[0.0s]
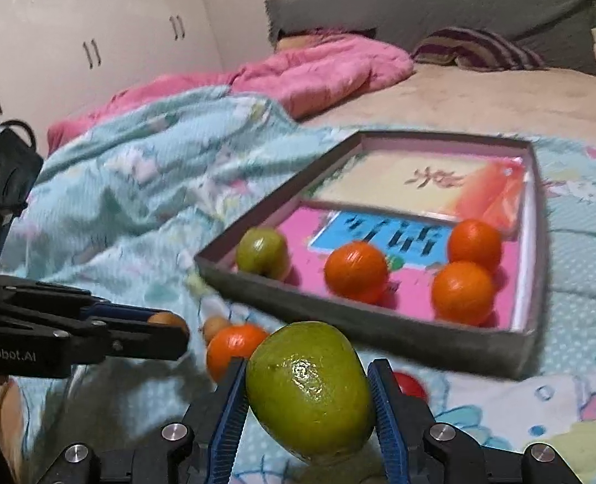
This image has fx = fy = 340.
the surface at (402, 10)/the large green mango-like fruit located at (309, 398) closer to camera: The large green mango-like fruit located at (309, 398).
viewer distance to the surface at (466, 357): 14.3 cm.
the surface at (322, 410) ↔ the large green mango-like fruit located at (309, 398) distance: 0.5 cm.
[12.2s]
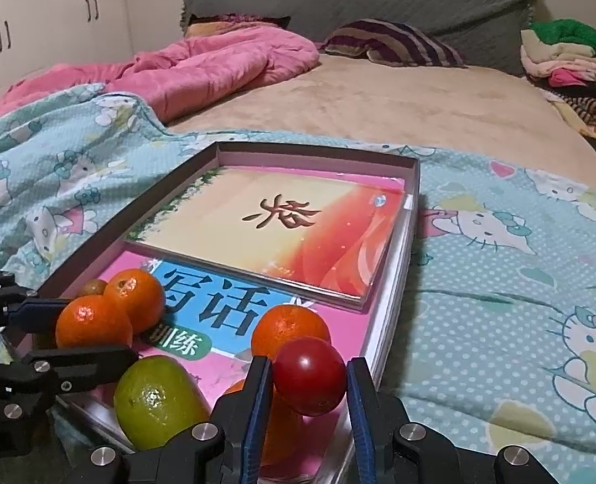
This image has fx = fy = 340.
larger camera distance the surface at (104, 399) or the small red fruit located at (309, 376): The surface at (104, 399).
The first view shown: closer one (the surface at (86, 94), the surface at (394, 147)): The surface at (394, 147).
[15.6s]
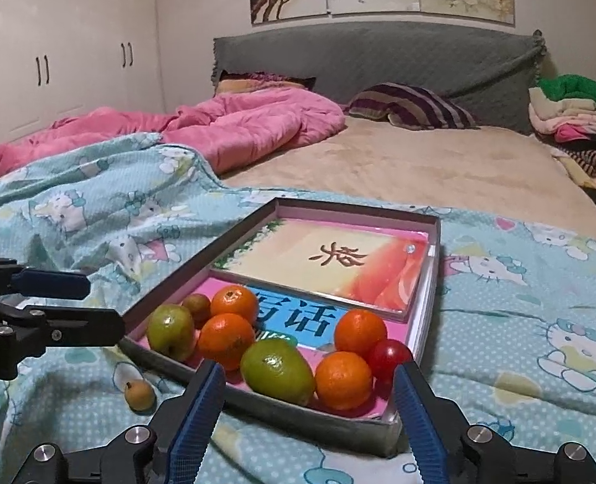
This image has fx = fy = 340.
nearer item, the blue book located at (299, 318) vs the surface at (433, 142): The blue book located at (299, 318).
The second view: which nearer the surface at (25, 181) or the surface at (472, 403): The surface at (472, 403).
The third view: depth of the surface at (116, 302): 32.4 cm.
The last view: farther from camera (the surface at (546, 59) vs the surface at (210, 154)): The surface at (546, 59).
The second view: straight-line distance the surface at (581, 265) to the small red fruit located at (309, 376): 25.3 cm.
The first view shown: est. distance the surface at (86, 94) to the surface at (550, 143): 255.5 cm.
